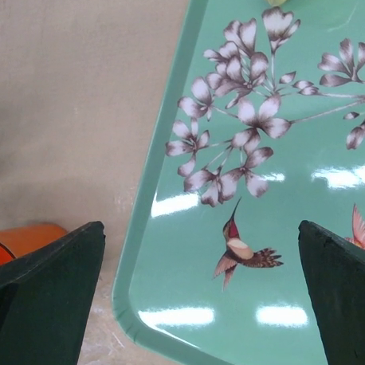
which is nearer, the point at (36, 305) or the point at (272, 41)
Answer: The point at (36, 305).
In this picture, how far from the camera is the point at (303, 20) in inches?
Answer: 11.1 inches.
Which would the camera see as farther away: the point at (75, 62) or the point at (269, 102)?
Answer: The point at (75, 62).
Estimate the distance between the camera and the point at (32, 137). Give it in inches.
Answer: 14.5 inches.
